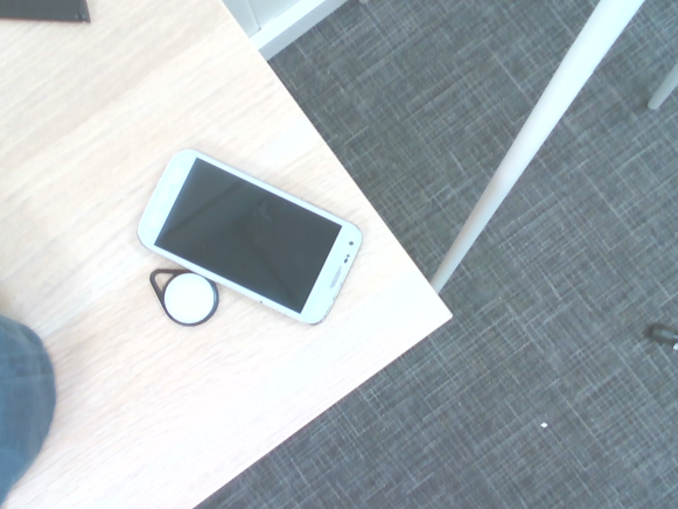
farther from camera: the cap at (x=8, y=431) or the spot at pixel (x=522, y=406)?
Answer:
spot at pixel (x=522, y=406)
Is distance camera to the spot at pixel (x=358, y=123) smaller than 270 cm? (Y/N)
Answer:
Y.
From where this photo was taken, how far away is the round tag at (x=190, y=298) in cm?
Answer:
46.9
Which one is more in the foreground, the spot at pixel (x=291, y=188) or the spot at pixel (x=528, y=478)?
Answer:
spot at pixel (x=291, y=188)
